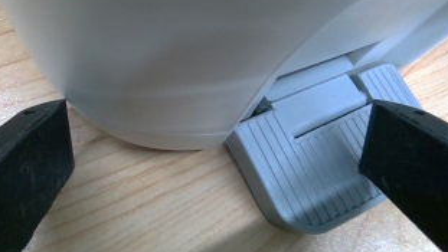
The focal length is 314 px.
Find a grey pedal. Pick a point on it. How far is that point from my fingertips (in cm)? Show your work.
Where the fingertips would meet: pixel (210, 116), depth ≈ 11.4 cm
Grey pedal: pixel (310, 163), depth ≈ 9.7 cm
Forward = object depth − fingertip depth = 9.7 − 11.4 = -1.7 cm
Right of the fingertips ≈ 2.9 cm
Down from the fingertips ≈ 1.4 cm
Straight-line distance = √(forward² + right² + down²) = √((-1.7)² + 2.9² + 1.4²) = 3.6 cm
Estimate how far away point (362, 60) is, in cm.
10.7
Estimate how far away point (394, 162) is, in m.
0.077
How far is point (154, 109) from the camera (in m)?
0.074
